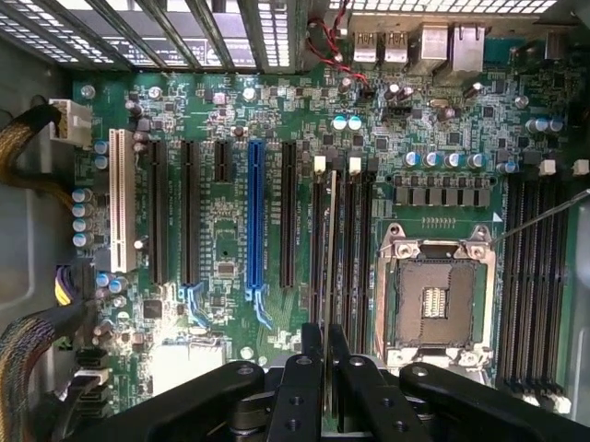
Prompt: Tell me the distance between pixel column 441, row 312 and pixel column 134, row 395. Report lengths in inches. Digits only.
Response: 8.2

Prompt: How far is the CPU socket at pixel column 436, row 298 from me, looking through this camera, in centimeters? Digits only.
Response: 23.3

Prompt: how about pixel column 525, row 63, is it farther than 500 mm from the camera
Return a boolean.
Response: False

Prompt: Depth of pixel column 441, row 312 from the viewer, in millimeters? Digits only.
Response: 233

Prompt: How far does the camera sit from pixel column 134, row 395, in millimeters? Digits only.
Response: 237

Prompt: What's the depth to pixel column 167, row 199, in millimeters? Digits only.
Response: 225

